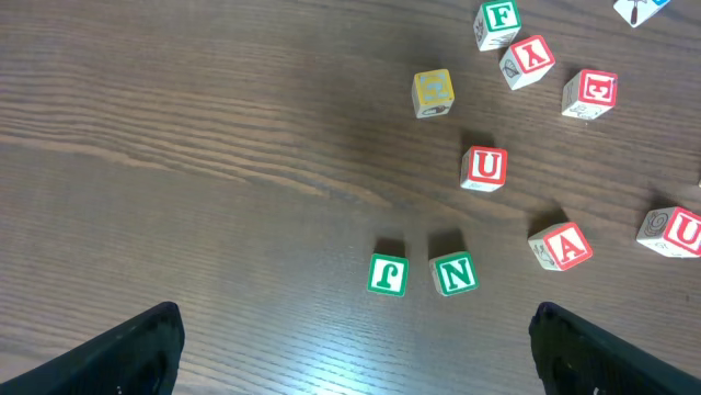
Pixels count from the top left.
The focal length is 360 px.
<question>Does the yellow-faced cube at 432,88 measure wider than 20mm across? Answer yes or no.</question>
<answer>yes</answer>
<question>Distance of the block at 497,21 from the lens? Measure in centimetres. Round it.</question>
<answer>31cm</answer>
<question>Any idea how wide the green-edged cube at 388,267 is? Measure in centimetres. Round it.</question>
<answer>3cm</answer>
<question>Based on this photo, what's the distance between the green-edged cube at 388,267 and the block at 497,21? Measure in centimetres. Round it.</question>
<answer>24cm</answer>
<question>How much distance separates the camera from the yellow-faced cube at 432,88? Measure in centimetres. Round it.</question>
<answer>31cm</answer>
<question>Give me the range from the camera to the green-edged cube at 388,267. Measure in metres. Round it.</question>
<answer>0.29m</answer>
